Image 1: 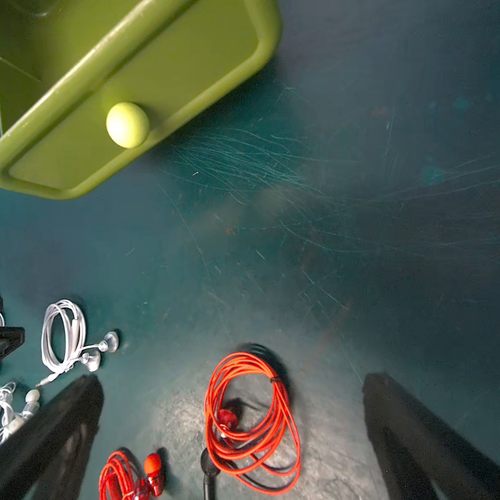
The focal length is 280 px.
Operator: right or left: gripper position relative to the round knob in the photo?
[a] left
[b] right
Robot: [b]
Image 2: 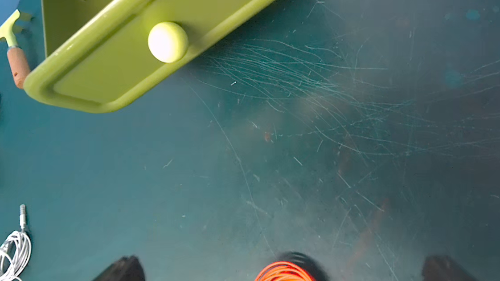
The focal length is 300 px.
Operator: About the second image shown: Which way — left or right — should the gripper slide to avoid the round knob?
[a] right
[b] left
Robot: [a]
